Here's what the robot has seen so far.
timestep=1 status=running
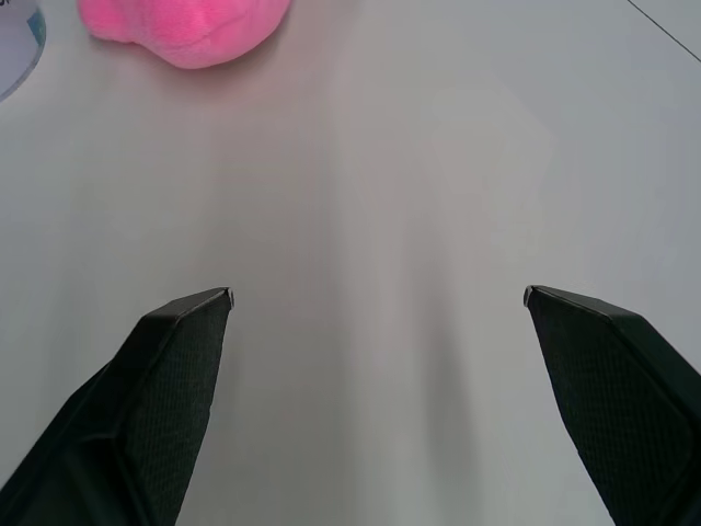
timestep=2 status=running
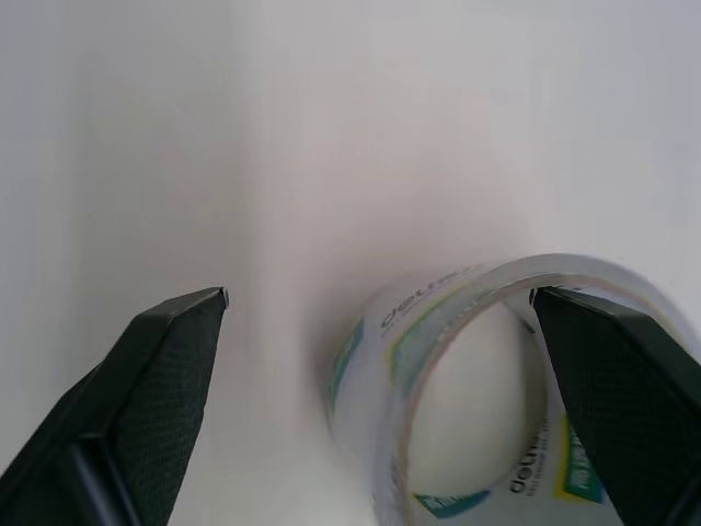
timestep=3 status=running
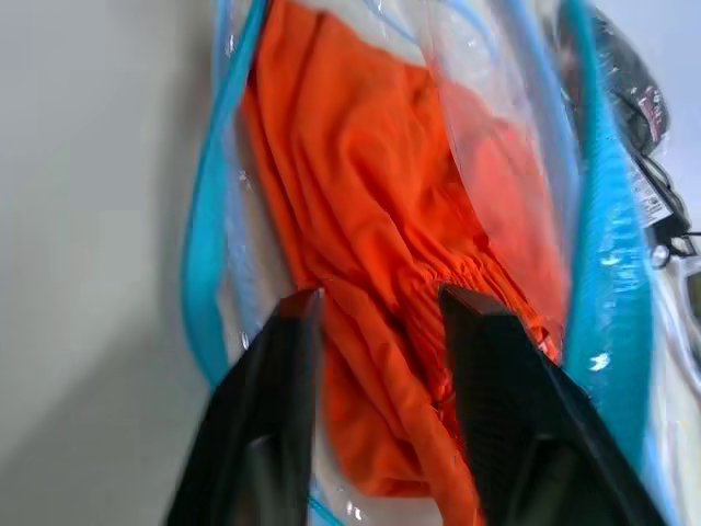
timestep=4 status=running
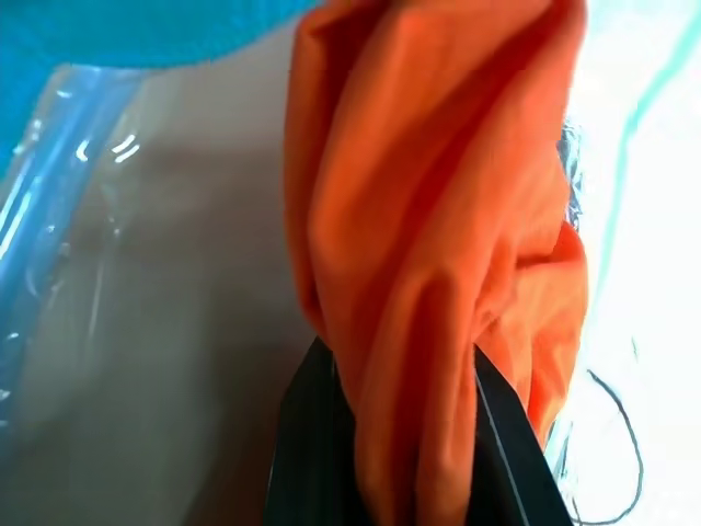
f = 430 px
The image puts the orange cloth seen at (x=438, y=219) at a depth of 60 mm.
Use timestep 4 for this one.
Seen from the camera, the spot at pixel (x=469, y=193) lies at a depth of 61 mm.
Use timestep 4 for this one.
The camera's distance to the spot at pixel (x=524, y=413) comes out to 71 mm.
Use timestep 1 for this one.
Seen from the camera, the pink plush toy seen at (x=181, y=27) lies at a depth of 169 mm.
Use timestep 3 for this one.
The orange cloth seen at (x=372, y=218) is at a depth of 131 mm.
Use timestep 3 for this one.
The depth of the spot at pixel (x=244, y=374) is 68 mm.
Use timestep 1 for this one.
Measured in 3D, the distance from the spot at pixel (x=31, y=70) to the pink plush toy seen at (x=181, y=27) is 101 mm.
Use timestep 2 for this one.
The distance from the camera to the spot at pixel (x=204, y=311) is 86 mm.
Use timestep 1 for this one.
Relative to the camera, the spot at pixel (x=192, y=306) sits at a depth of 81 mm.
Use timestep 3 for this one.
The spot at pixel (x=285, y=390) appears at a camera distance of 66 mm.
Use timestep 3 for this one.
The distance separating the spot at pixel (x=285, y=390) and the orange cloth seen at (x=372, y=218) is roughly 75 mm.
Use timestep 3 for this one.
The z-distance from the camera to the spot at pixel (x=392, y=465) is 116 mm.
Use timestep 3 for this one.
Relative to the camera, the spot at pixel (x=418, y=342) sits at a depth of 125 mm.
